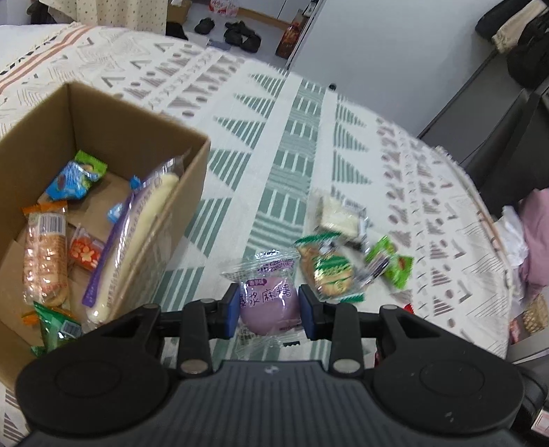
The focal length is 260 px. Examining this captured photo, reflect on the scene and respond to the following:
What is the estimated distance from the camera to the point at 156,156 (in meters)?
0.188

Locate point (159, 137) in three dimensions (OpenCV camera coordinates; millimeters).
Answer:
(-85, -65, 173)

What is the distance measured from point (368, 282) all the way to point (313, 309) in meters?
0.169

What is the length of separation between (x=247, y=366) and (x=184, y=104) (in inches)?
14.07

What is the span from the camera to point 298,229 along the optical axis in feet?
0.908

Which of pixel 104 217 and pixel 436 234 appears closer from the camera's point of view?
pixel 104 217

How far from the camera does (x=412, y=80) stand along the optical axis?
3.753 ft

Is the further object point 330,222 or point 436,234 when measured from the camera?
point 436,234

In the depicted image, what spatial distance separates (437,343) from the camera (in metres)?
0.061

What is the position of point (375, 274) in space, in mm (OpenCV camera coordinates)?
(106, 52, 254)

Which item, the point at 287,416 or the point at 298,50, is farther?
the point at 298,50

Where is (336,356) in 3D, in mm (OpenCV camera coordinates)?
(18, 37, 64)

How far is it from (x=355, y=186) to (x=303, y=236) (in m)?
0.132

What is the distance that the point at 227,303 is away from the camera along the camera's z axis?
10.8cm

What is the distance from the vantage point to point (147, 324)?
77mm

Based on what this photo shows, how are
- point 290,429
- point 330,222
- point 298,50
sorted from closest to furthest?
point 290,429 < point 330,222 < point 298,50

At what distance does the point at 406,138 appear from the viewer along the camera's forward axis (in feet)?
1.653

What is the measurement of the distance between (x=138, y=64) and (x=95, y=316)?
1.441ft

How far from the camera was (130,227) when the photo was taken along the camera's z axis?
5.60 inches

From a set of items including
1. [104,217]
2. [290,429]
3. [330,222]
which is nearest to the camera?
[290,429]

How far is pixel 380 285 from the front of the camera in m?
0.278

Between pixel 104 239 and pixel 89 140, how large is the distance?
0.098 m

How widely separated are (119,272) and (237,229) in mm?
135
